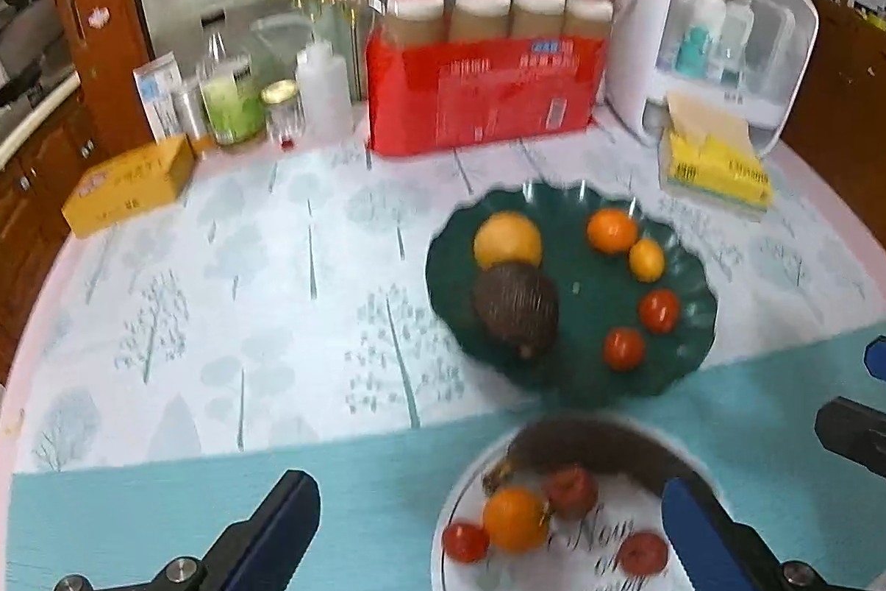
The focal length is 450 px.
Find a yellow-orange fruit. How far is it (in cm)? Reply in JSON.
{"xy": [507, 239], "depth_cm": 33.7}
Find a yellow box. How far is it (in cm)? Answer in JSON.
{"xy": [129, 185], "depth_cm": 39.1}
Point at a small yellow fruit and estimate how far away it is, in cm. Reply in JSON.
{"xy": [647, 259], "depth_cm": 36.2}
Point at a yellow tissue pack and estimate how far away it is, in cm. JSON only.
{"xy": [713, 167], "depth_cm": 43.0}
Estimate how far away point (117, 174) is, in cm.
40.0
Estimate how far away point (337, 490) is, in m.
0.270
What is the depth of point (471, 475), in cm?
28.2
